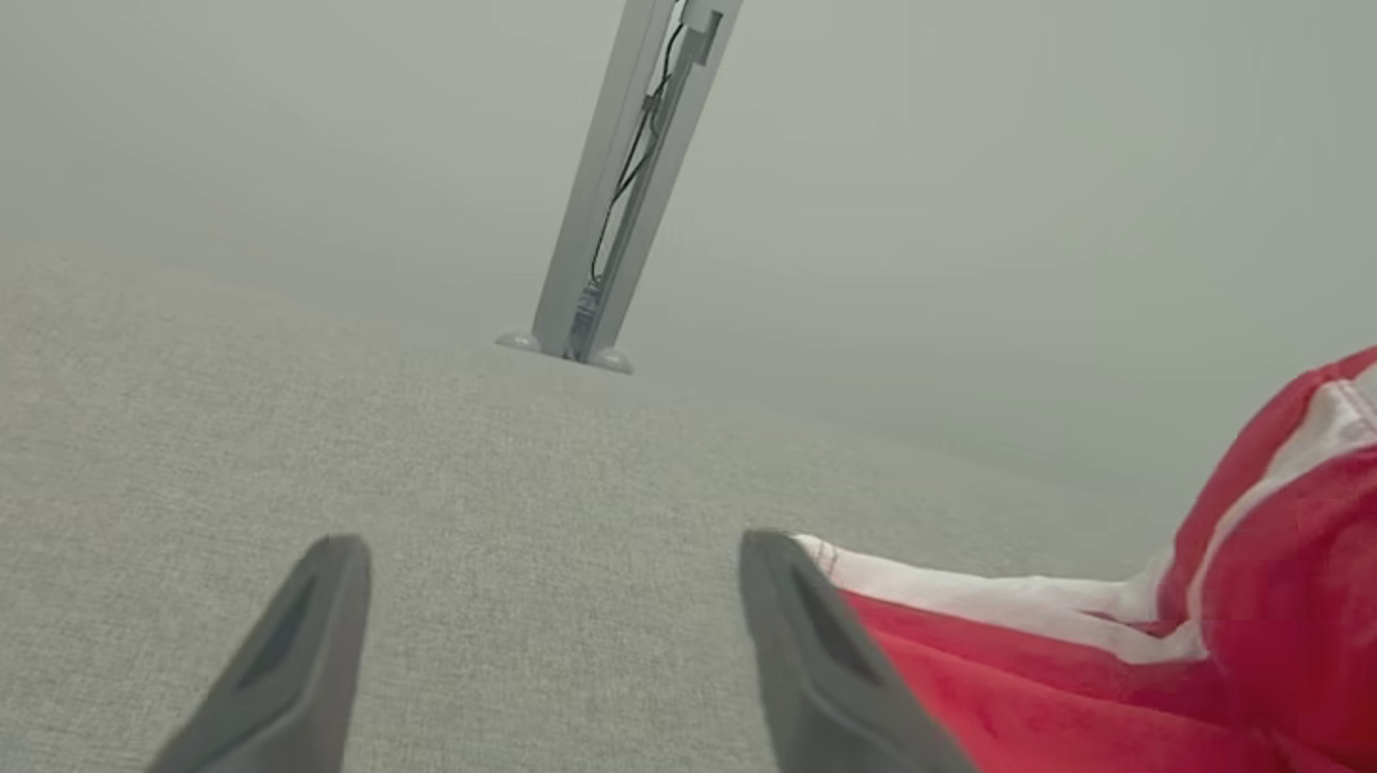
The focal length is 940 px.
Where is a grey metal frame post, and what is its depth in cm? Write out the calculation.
Position in the image: (651, 97)
Opposite edges: (615, 43), (714, 75)
Size in pixels = √((714 - 615)² + (75 - 43)²) = 104 px
Physical size ≈ 7.0 cm
Depth = focal length × physical size / size in pixels = 940 × 7.0 / 104 = 63.3 cm
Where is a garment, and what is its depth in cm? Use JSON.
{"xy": [1340, 749], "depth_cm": 23.1}
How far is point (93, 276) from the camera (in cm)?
39.7
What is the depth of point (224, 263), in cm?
68.6
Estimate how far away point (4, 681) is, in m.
0.21
